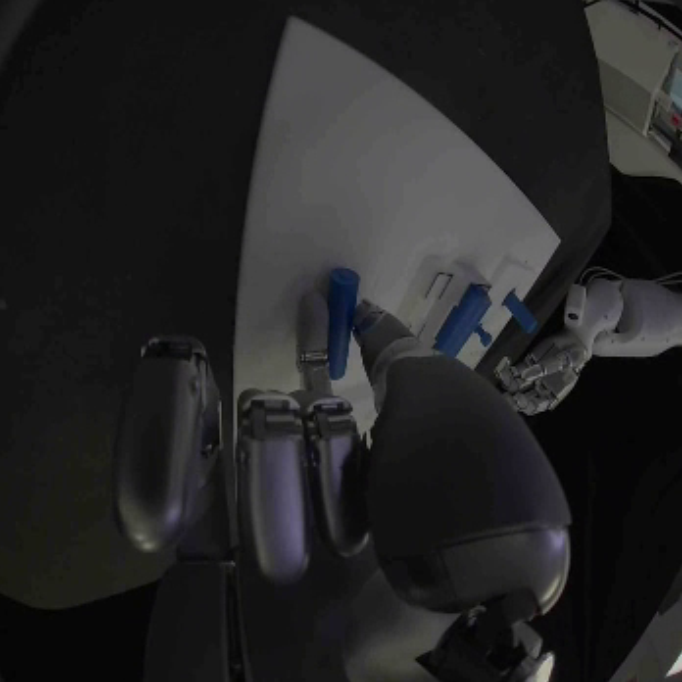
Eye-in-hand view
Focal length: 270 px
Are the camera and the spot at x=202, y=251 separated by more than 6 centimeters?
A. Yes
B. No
A
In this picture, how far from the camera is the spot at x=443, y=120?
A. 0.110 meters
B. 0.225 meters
A
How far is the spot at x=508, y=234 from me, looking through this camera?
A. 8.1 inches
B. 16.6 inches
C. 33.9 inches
A
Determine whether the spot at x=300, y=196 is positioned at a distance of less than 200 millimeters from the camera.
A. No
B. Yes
B
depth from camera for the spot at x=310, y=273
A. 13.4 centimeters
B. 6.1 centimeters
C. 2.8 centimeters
A
